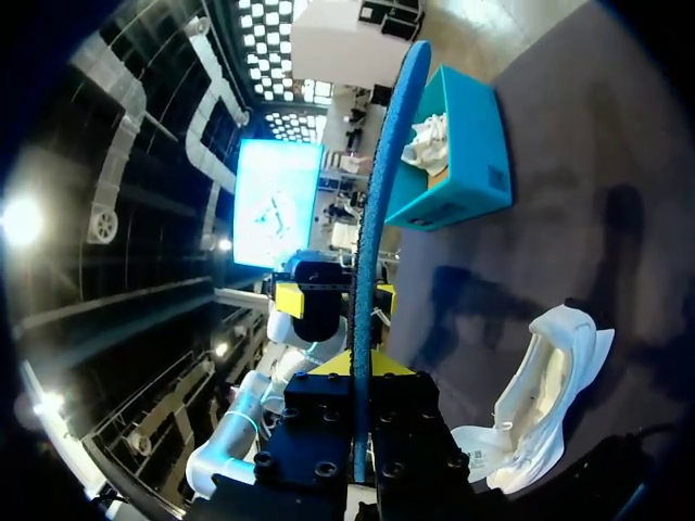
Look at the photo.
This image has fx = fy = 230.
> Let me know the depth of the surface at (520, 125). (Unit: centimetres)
29 centimetres or so.
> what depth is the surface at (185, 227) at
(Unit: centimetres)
Its depth is about 402 centimetres.
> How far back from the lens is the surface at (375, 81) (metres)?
4.25 metres or so.
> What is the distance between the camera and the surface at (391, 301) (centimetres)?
23 centimetres or so.
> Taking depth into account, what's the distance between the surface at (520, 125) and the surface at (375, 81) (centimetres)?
Estimated: 582 centimetres.
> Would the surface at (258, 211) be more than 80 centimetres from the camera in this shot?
Yes
